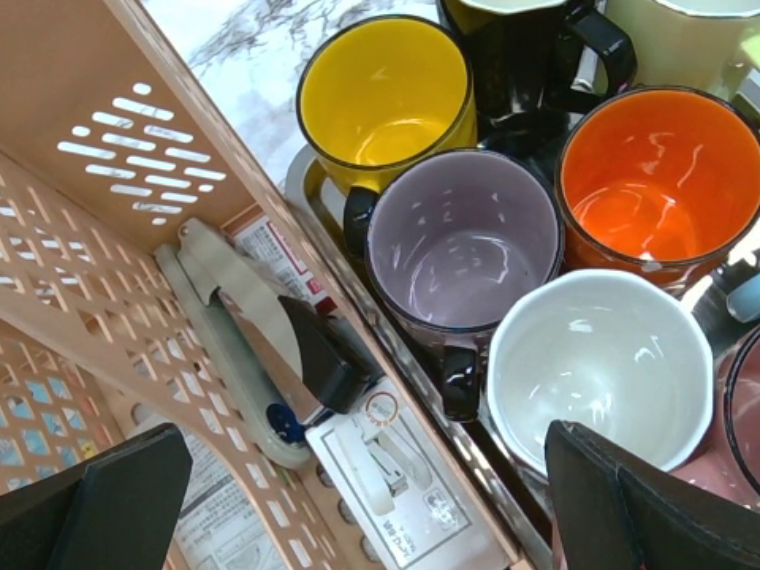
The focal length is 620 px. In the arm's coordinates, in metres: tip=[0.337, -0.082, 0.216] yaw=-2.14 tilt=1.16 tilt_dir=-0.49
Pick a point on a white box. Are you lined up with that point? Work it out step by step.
White box: at (437, 548)
Where the gripper would land if lowered vertically: (439, 487)
Gap right in the picture ≈ -0.002 m
Gap up in the picture ≈ -0.029 m
Picture right, in the arm's axes = (cos(yaw), sin(yaw)) = (cos(-2.14), sin(-2.14)) = (-0.539, -0.842)
Picture up, in the arm's axes = (-sin(yaw), cos(yaw)) = (0.842, -0.539)
Move = gap right × picture right + gap up × picture up = -0.002 × (-0.539, -0.842) + (-0.029) × (0.842, -0.539) = (-0.023, 0.017) m
New position = tip + move = (0.337, -0.082) + (-0.023, 0.017) = (0.314, -0.065) m
Distance to move = √((-0.023)² + 0.017²) = 0.029 m
Lined up (within 0.02 m)? 0.029 ≥ 0.02, so no
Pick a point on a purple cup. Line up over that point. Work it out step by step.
Purple cup: at (464, 231)
Where the gripper would land if lowered vertically: (439, 487)
Gap right in the picture ≈ 0.017 m
Gap up in the picture ≈ 0.141 m
Picture right, in the arm's axes = (cos(yaw), sin(yaw)) = (cos(-2.14), sin(-2.14)) = (-0.539, -0.842)
Picture up, in the arm's axes = (-sin(yaw), cos(yaw)) = (0.842, -0.539)
Move = gap right × picture right + gap up × picture up = 0.017 × (-0.539, -0.842) + 0.141 × (0.842, -0.539) = (0.110, -0.090) m
New position = tip + move = (0.337, -0.082) + (0.110, -0.090) = (0.447, -0.172) m
Distance to move = √(0.110² + (-0.090)²) = 0.142 m
Lined up already (within 0.02 m)? 0.142 ≥ 0.02, so no
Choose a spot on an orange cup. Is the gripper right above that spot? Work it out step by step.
Orange cup: at (662, 178)
Where the gripper would land if lowered vertically: (439, 487)
Gap right in the picture ≈ 0.122 m
Gap up in the picture ≈ 0.159 m
Picture right, in the arm's axes = (cos(yaw), sin(yaw)) = (cos(-2.14), sin(-2.14)) = (-0.539, -0.842)
Picture up, in the arm's axes = (-sin(yaw), cos(yaw)) = (0.842, -0.539)
Move = gap right × picture right + gap up × picture up = 0.122 × (-0.539, -0.842) + 0.159 × (0.842, -0.539) = (0.068, -0.188) m
New position = tip + move = (0.337, -0.082) + (0.068, -0.188) = (0.405, -0.270) m
Distance to move = √(0.068² + (-0.188)²) = 0.200 m
Lined up (within 0.02 m)? 0.200 ≥ 0.02, so no
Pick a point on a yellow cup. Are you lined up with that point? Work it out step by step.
Yellow cup: at (387, 86)
Where the gripper would land if lowered vertically: (439, 487)
Gap right in the picture ≈ -0.022 m
Gap up in the picture ≈ 0.222 m
Picture right, in the arm's axes = (cos(yaw), sin(yaw)) = (cos(-2.14), sin(-2.14)) = (-0.539, -0.842)
Picture up, in the arm's axes = (-sin(yaw), cos(yaw)) = (0.842, -0.539)
Move = gap right × picture right + gap up × picture up = -0.022 × (-0.539, -0.842) + 0.222 × (0.842, -0.539) = (0.199, -0.101) m
New position = tip + move = (0.337, -0.082) + (0.199, -0.101) = (0.536, -0.183) m
Distance to move = √(0.199² + (-0.101)²) = 0.223 m
Lined up (within 0.02 m)? 0.223 ≥ 0.02, so no
